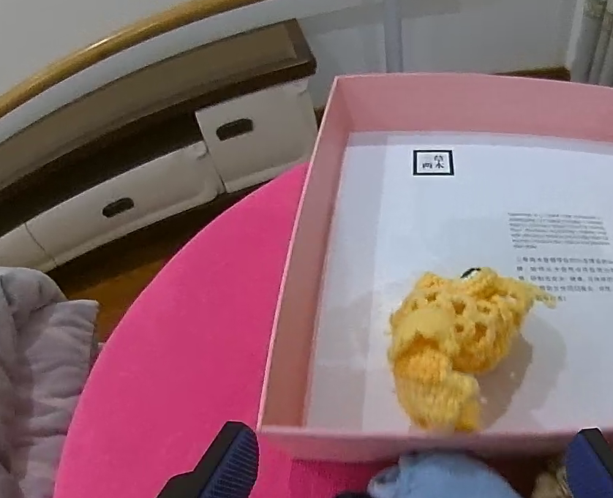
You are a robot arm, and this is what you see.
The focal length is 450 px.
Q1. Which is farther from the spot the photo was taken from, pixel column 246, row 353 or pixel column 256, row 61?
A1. pixel column 256, row 61

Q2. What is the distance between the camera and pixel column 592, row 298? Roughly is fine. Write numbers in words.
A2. twenty-five centimetres

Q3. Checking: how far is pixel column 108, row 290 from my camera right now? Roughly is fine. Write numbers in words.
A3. one hundred fifty-one centimetres

